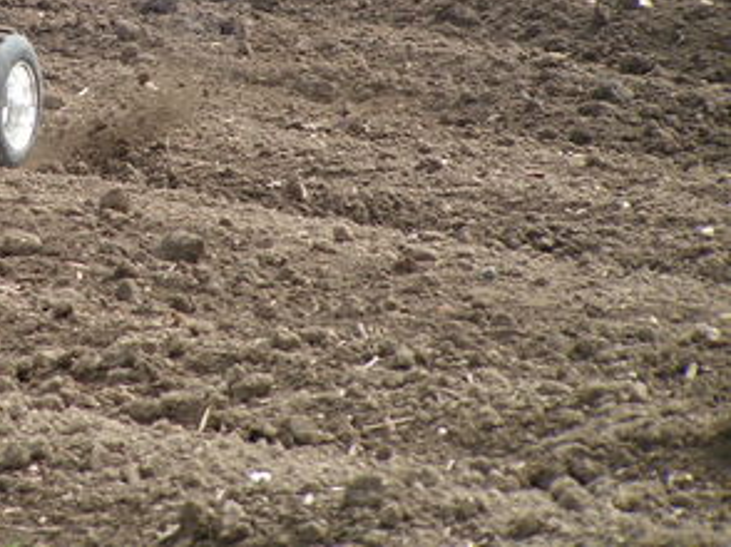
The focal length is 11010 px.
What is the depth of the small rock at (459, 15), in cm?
1529.7
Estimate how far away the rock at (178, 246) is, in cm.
1092.5
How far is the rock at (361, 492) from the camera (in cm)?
1063.1
